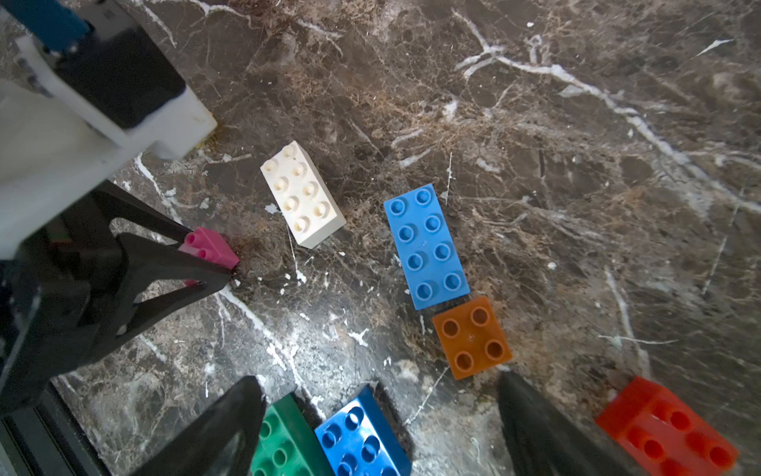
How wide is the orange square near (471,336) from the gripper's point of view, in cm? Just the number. 3.2
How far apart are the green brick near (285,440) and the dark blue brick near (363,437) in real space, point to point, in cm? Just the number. 4.8
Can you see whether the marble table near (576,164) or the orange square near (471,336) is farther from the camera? marble table
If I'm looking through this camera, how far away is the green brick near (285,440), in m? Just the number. 0.156
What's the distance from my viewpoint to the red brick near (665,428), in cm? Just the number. 11.6
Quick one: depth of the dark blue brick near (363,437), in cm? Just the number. 14.5
